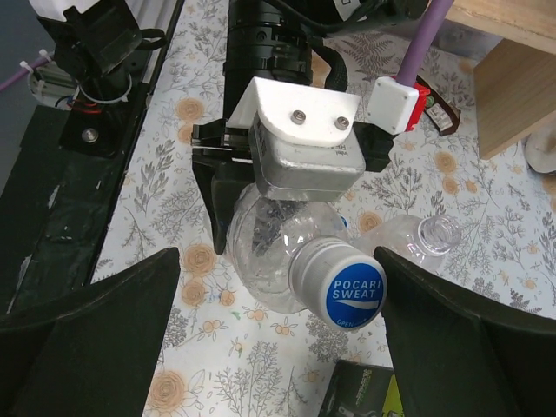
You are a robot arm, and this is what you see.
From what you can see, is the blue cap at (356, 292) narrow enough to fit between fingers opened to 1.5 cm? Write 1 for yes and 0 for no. 0
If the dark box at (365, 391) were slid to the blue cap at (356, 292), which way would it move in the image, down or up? Up.
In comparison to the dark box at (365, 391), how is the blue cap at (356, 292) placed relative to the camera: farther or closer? Closer.
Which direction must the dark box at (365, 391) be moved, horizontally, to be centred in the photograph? Left.
